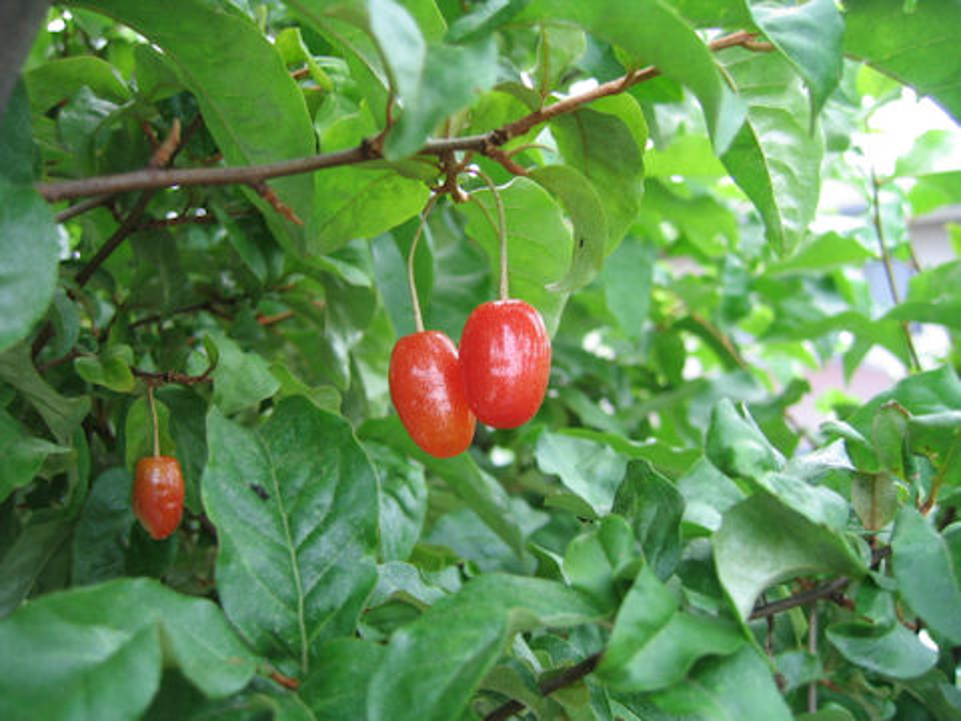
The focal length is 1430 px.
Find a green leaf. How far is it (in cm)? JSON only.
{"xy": [291, 527], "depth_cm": 19.3}
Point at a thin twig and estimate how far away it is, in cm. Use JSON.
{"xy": [367, 147], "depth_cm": 18.6}
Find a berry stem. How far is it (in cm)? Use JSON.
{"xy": [411, 265], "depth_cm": 23.4}
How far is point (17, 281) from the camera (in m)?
0.176
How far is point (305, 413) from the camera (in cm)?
20.2
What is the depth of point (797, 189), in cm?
22.8
